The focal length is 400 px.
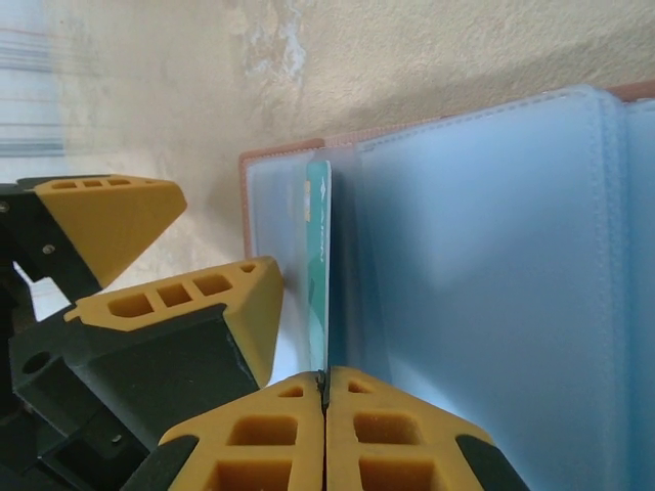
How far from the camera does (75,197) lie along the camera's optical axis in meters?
0.18

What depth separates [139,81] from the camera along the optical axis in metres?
0.26

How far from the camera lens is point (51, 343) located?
9.4cm

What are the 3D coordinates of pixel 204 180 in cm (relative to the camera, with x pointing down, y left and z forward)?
(-3.2, 6.3, 20.9)

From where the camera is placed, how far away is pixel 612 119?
66mm

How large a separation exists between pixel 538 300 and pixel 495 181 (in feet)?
0.08

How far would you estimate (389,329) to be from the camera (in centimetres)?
11.5

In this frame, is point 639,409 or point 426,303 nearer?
point 639,409

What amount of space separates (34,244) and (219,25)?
12.7cm

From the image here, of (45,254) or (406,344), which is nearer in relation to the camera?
(406,344)

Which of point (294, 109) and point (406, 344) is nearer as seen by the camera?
point (406, 344)

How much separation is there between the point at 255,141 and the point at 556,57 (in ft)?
0.37

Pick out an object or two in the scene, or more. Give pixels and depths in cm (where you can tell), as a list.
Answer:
- teal card [319, 256]
- card holder [491, 266]: 8.5 cm

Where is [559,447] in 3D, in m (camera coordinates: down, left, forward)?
(0.042, -0.048, 0.081)

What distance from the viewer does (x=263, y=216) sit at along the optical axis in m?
0.16

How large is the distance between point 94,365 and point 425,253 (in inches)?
3.16

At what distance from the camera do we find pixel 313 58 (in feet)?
0.42

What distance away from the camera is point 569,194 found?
0.07 meters
